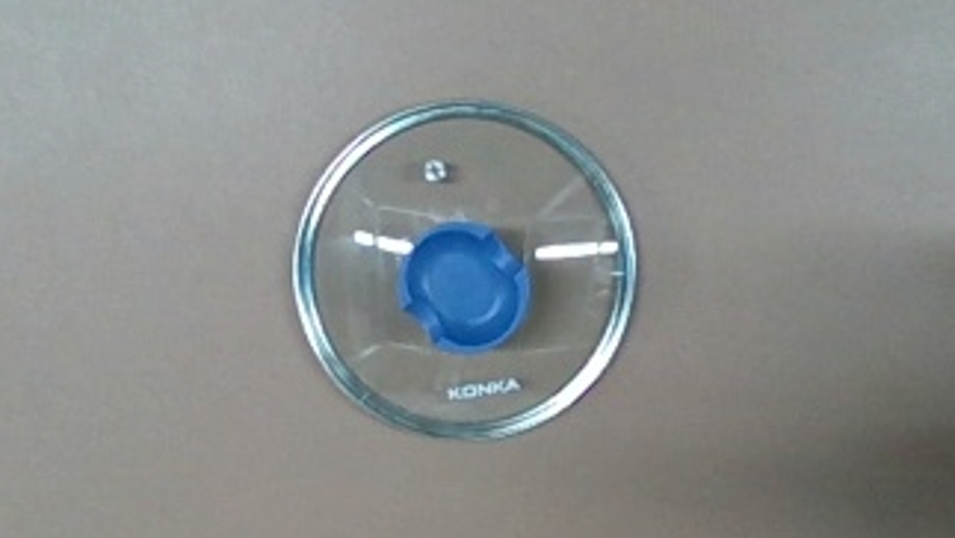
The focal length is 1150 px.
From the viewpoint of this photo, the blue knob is 52.9 cm away.
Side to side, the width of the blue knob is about 5.2 cm.
